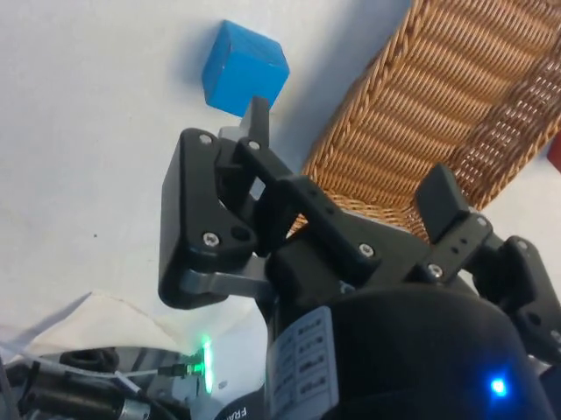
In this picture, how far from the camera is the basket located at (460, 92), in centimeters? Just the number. 48.2
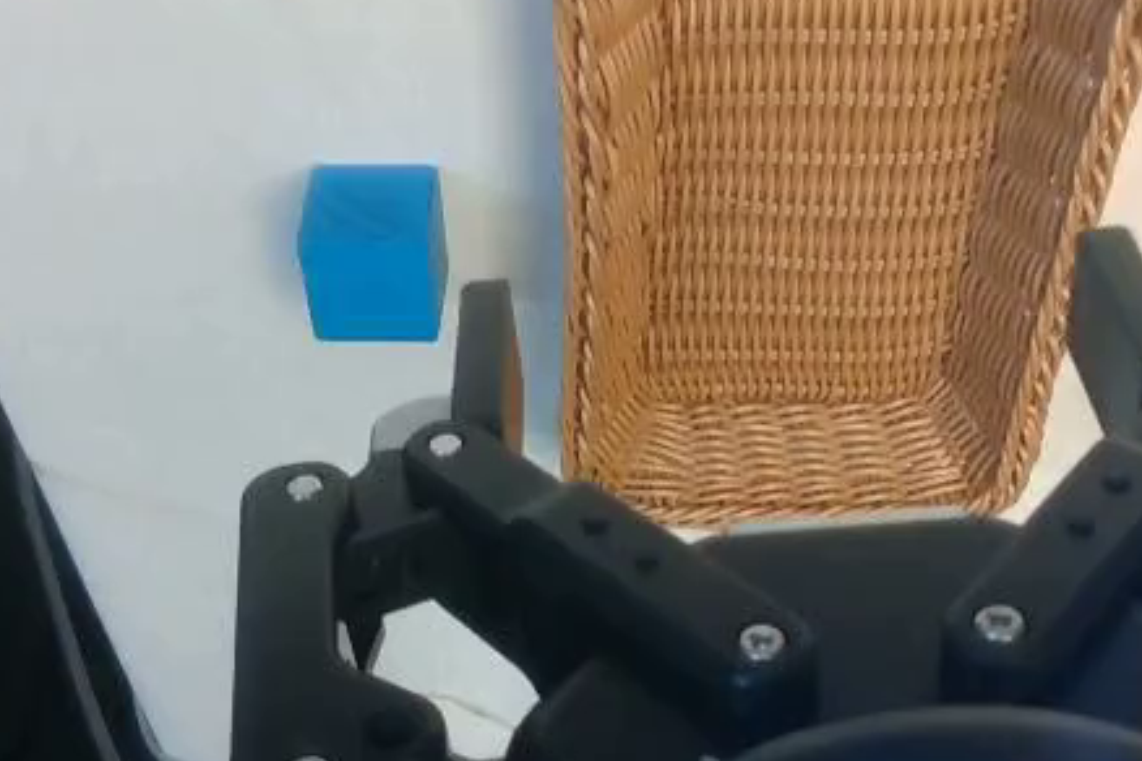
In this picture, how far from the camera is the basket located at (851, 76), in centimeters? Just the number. 57.4
